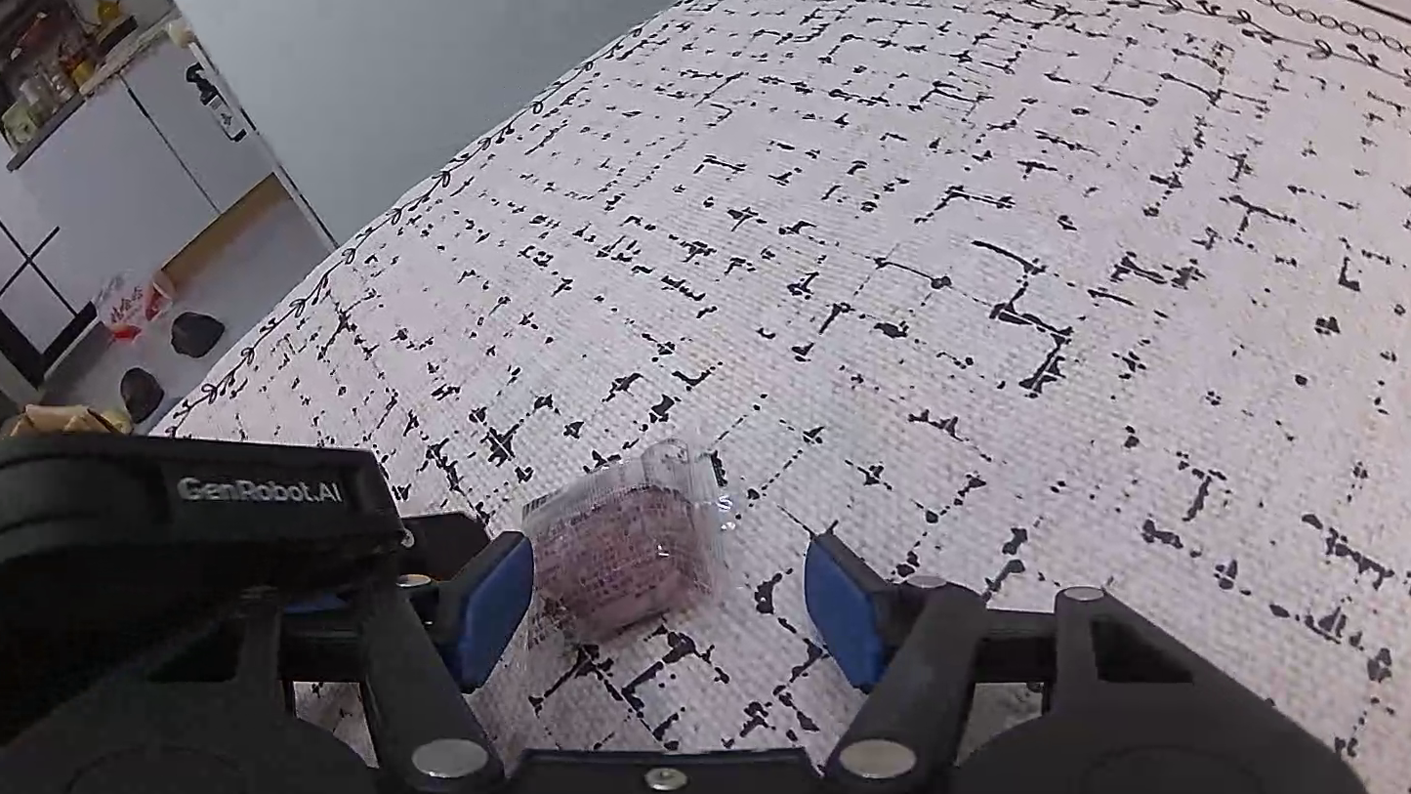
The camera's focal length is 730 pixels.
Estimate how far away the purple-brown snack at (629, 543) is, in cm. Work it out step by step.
Physical size: about 3.8 cm
Edges: (601, 469), (657, 617)
Size in the image = sqrt((657 - 601)^2 + (617 - 469)^2) = 158 px
Depth = focal length * physical size / size in the image = 730 * 3.8 / 158 = 17.6 cm
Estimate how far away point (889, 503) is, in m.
0.161
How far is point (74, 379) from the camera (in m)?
2.051
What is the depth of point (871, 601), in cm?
9.6
